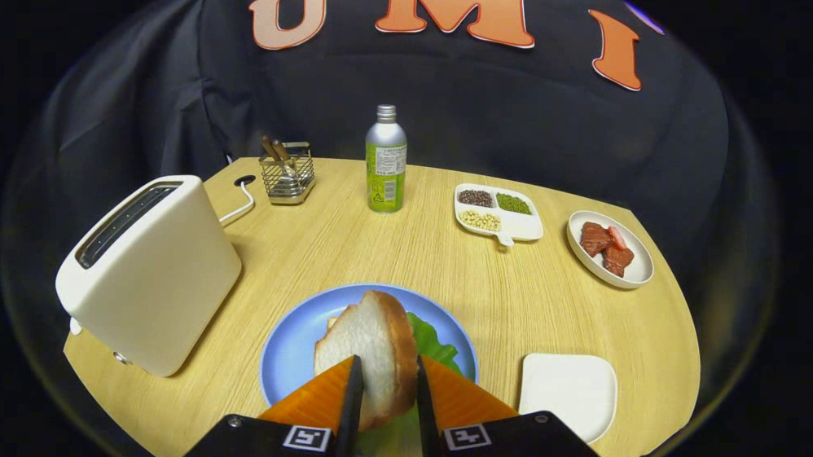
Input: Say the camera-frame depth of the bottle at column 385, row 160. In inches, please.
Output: 15in
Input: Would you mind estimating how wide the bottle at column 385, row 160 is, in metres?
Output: 0.06m
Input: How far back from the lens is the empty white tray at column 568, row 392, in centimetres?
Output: 20cm
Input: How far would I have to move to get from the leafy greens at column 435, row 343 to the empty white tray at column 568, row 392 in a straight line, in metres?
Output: 0.17m
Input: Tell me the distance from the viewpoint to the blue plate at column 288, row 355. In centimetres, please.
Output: 23cm
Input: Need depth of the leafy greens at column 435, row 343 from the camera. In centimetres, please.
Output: 24cm
